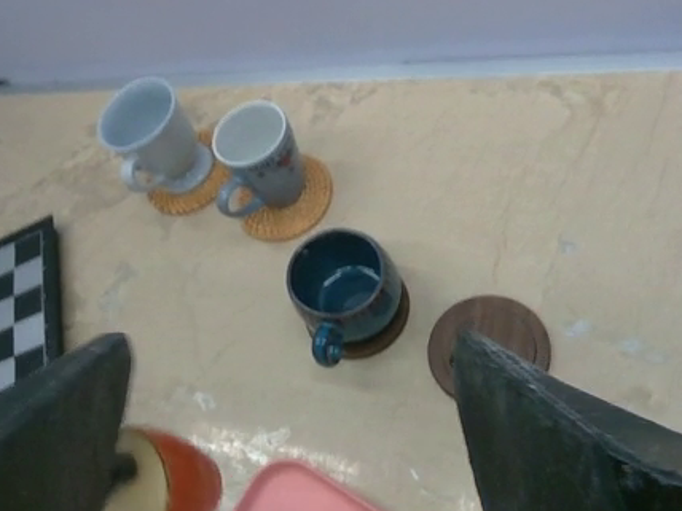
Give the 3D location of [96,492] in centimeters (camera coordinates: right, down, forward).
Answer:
(-4.9, 4.8, 12.1)

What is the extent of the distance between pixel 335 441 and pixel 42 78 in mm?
681

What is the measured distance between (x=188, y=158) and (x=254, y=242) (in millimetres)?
112

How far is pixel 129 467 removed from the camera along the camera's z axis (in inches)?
11.24

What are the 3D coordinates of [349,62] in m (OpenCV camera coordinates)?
(0.009, -0.209, 0.689)

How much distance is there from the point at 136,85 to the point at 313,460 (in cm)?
39.1

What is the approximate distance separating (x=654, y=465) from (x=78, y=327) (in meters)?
0.623

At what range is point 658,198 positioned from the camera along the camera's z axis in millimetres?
508

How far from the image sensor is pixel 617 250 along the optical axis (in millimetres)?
497

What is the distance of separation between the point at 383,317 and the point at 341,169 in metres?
0.188

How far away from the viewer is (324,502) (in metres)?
0.466

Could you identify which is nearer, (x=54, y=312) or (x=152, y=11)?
(x=54, y=312)

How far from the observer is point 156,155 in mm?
580

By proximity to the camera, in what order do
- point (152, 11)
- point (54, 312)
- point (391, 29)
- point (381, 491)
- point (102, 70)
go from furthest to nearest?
point (102, 70)
point (152, 11)
point (391, 29)
point (54, 312)
point (381, 491)

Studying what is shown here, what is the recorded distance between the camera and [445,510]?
442 mm

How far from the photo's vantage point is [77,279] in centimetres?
64.6

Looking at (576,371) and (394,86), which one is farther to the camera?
(394,86)

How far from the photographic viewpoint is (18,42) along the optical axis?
0.799 m

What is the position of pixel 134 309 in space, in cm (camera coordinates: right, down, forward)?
(-20.4, 5.3, 60.5)

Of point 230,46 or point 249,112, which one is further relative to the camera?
point 230,46

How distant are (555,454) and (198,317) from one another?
51.2cm

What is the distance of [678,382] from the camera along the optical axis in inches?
17.36

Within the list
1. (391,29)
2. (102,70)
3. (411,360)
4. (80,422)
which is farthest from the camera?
(102,70)
